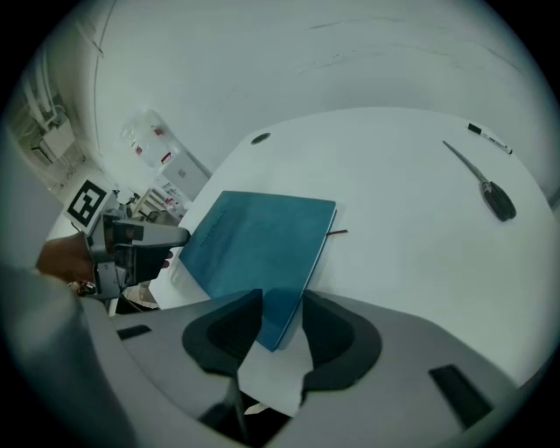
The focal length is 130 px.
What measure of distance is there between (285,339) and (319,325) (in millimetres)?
43

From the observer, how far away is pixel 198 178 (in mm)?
1023

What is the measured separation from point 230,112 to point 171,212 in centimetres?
168.5

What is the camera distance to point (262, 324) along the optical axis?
11.1 centimetres

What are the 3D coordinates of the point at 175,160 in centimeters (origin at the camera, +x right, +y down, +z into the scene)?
(-84.8, -51.4, 82.5)

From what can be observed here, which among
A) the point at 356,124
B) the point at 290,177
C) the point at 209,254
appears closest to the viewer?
the point at 209,254

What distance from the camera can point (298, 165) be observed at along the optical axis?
220mm

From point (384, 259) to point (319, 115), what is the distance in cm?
42.7

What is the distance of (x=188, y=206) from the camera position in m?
1.090

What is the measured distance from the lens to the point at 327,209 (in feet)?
0.455

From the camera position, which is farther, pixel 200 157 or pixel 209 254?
pixel 200 157

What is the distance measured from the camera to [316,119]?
31.8 centimetres

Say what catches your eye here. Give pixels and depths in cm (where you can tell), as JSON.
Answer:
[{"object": "scissors", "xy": [482, 179]}, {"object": "notebook", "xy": [258, 235], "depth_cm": 14.9}, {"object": "marker", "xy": [487, 136]}]

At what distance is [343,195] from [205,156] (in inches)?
44.48

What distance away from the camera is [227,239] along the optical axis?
0.164 metres

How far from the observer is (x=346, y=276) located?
10.7cm

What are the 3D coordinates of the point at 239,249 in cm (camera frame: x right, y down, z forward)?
(-5.0, 2.9, 15.1)

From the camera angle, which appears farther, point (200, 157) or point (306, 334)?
point (200, 157)
